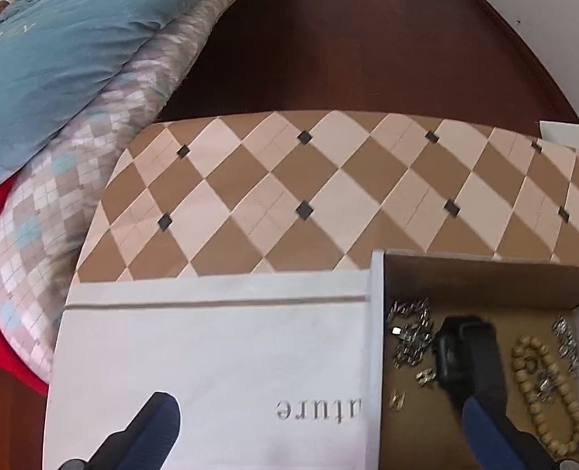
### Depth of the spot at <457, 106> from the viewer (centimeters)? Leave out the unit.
99

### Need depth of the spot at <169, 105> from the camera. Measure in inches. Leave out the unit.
45

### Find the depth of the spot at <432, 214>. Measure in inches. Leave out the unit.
10

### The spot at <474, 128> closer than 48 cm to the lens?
yes

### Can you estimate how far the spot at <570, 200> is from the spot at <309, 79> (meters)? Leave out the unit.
1.01

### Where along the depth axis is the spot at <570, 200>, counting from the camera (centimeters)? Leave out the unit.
25

